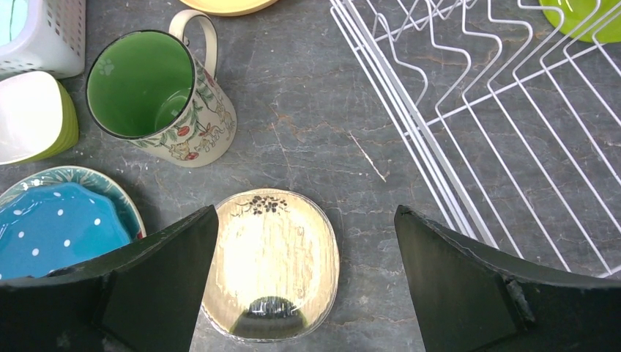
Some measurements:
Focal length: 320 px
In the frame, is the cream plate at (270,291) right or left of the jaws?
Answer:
left
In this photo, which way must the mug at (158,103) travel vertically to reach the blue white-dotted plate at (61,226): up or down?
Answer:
down
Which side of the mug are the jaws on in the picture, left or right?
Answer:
right
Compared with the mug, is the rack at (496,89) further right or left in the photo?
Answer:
right
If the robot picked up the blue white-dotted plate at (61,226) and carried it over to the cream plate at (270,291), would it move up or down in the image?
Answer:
down
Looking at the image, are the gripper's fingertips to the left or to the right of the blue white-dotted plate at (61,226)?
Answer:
right
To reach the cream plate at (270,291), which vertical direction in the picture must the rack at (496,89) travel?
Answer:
down
